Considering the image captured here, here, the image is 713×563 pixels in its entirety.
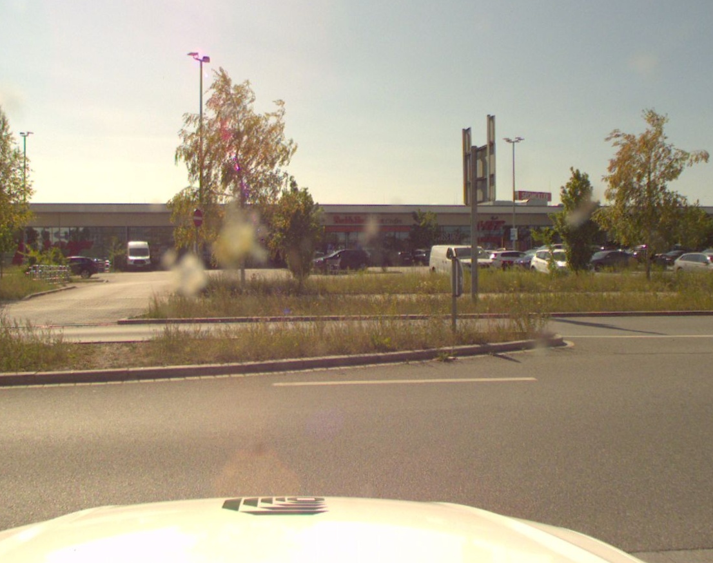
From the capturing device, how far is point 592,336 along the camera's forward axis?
36.9ft

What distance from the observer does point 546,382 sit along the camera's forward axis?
744cm

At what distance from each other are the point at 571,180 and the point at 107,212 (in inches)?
1748

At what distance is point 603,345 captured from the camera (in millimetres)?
10159

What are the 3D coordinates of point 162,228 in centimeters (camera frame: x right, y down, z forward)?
(-2104, -559, 6421)

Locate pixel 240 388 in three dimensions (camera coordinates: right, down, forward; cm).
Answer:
(-133, 117, 683)

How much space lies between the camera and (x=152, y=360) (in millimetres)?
7545

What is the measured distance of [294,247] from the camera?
2768cm

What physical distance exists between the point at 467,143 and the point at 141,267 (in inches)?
1622

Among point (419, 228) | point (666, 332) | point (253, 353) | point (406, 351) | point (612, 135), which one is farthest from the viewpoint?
point (419, 228)

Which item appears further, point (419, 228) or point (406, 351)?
point (419, 228)

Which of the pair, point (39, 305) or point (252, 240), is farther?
point (252, 240)

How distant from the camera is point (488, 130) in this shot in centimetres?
1572

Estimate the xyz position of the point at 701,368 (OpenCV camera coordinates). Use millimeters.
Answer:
(4209, 1053, 8624)

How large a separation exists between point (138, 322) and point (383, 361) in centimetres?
696

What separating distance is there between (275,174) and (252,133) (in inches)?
68.1

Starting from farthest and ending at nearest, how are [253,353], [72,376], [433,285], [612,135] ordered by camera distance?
[612,135]
[433,285]
[253,353]
[72,376]

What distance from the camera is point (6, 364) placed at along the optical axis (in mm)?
7180

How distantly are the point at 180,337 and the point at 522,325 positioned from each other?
17.5ft

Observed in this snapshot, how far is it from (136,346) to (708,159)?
21.9 m

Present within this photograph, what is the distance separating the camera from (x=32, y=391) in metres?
6.35

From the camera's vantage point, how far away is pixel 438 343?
9.06 m

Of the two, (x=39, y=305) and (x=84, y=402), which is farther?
(x=39, y=305)
